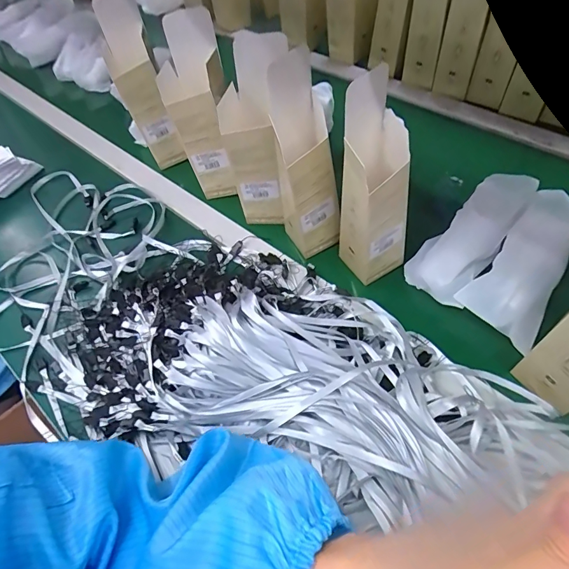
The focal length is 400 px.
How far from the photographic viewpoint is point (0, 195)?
2.331 ft

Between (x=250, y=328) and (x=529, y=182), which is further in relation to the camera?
(x=529, y=182)

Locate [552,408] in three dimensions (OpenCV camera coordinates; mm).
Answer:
(266, 123, 396)

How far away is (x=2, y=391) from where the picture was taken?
75.6cm

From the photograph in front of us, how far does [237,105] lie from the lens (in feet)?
1.563

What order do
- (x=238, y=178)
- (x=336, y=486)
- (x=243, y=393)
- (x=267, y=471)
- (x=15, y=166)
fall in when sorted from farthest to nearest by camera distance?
(x=15, y=166)
(x=238, y=178)
(x=243, y=393)
(x=336, y=486)
(x=267, y=471)

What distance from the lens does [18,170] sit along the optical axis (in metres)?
0.718

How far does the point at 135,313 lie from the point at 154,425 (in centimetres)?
13.7

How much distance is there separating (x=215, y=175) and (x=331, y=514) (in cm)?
49.6

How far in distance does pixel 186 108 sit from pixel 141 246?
0.652 ft

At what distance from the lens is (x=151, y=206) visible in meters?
0.634

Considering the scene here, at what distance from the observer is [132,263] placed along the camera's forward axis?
1.837 ft

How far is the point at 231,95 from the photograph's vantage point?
471 mm

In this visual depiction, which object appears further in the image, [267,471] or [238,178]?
[238,178]

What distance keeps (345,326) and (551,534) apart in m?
0.275

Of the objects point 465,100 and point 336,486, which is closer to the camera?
point 336,486

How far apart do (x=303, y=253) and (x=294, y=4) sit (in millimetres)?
633

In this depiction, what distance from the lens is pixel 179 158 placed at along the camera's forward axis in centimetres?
70.4

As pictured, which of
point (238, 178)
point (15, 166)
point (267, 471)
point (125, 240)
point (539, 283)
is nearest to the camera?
point (267, 471)

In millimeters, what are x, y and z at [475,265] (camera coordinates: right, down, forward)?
(236, -23, 494)

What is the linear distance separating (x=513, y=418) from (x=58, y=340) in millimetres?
536

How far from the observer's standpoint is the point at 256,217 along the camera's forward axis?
0.587 metres

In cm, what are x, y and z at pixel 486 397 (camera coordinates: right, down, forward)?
(20.7, 11.6, 40.9)
